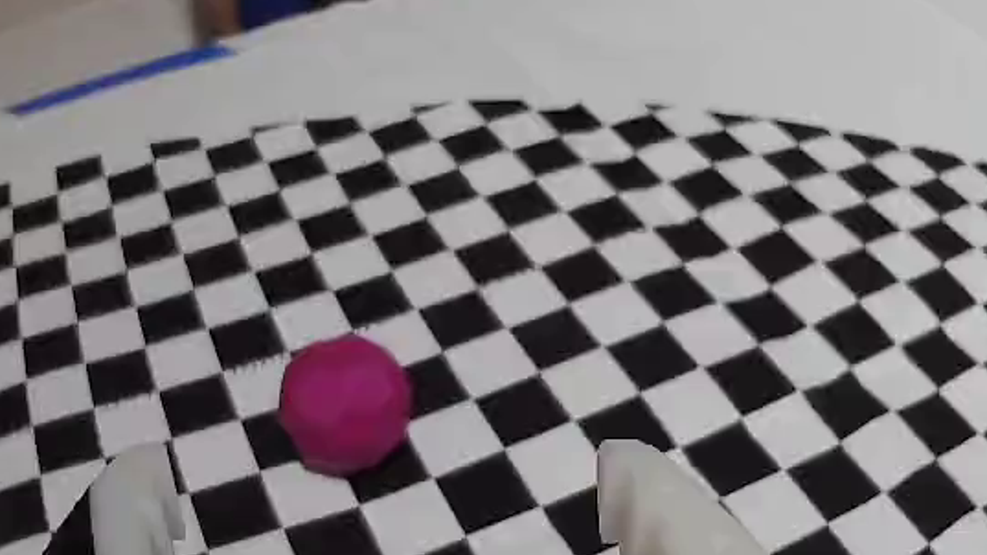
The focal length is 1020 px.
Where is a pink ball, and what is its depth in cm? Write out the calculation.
Position in the image: (342, 392)
Edge pixels: (312, 346), (380, 460)
Size in the image = sqrt((380 - 312)^2 + (460 - 346)^2) = 133 px
Real size ≈ 3.2 cm
Depth = focal length * real size / size in the image = 1020 * 3.2 / 133 = 24.5 cm
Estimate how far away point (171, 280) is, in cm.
31.0
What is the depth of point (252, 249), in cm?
32.1
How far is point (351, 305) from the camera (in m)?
0.30
